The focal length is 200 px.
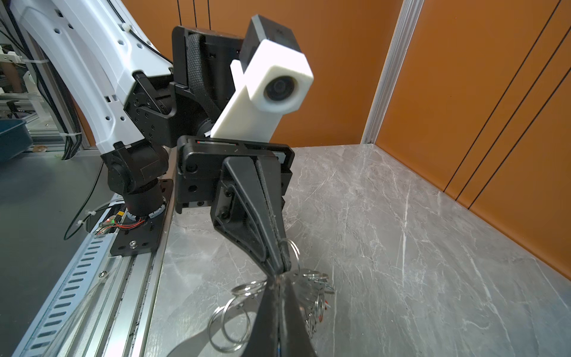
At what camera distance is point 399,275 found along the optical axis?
0.347 metres

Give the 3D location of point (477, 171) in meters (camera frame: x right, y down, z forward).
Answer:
(0.523, -0.002, 0.526)

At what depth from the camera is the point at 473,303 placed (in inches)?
12.52

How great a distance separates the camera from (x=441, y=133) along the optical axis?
603mm

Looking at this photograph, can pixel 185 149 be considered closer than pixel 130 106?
Yes

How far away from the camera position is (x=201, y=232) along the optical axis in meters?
0.384

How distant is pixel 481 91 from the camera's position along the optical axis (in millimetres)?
506

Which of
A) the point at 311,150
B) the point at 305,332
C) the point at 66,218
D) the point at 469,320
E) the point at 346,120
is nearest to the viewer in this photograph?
the point at 305,332

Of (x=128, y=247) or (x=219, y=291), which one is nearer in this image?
(x=219, y=291)

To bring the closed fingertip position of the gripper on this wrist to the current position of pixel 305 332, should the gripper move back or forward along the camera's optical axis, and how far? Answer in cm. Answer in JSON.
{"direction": "back", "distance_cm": 3.2}

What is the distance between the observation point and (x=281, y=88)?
0.122 meters

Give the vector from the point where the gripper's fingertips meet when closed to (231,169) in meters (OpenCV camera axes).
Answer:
(-0.032, -0.052, 0.047)

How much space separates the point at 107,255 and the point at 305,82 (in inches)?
16.02

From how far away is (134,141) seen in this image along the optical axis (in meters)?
0.324

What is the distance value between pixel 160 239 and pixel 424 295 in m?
0.457

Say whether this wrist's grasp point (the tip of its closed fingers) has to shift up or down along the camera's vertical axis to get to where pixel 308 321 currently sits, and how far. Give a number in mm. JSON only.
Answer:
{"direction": "down", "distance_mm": 37}

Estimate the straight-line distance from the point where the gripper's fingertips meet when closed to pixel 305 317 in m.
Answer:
0.046

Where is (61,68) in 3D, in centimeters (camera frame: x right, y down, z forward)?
(-29.6, -13.3, 27.3)

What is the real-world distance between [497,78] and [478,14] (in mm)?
163

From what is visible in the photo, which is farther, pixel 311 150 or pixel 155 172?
pixel 311 150

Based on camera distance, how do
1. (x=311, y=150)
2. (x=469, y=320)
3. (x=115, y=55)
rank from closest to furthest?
(x=115, y=55)
(x=469, y=320)
(x=311, y=150)

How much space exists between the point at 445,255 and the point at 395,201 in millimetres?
152

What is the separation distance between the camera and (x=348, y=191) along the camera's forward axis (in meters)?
0.533

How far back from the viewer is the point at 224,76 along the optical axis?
194 millimetres

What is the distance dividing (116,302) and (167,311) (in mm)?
73

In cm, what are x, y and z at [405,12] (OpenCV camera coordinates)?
(41.3, -48.6, 64.8)

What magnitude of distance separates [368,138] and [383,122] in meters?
0.081
